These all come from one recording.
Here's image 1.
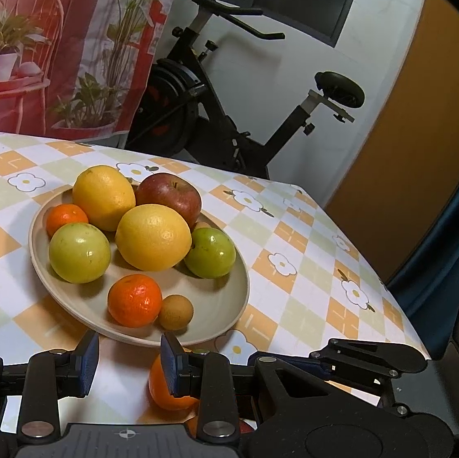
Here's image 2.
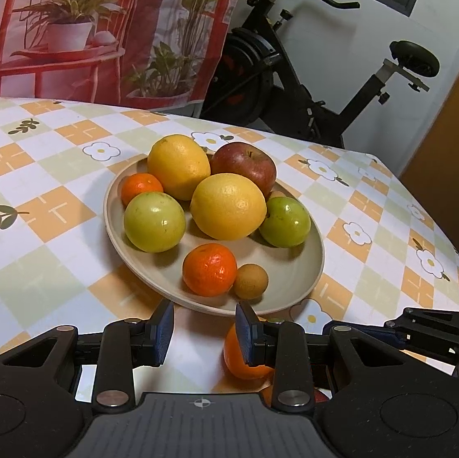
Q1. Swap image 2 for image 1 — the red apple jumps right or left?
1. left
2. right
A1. 1

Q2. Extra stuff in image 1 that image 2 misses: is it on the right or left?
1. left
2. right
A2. 2

